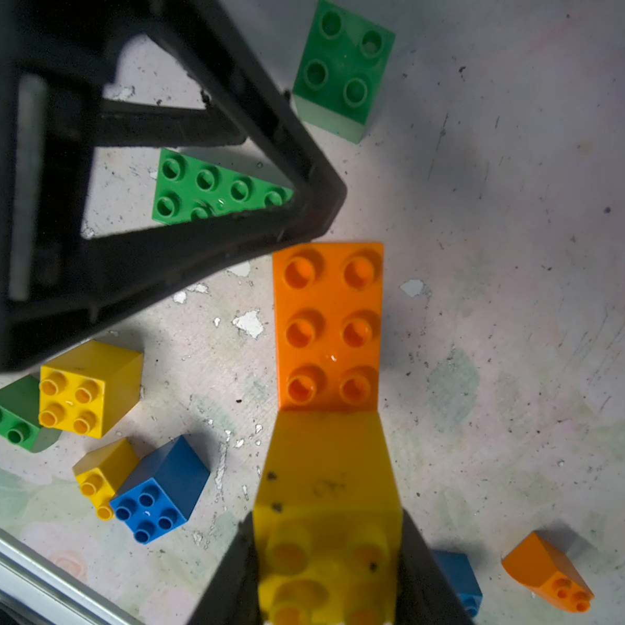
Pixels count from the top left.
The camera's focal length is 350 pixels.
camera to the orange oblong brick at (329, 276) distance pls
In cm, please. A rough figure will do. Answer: 10
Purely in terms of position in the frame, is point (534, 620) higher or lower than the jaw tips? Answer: lower
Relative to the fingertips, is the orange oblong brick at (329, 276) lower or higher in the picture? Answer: higher
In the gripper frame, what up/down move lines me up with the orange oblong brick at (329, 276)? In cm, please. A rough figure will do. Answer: up 5
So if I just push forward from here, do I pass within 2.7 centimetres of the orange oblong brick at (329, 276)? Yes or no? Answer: no
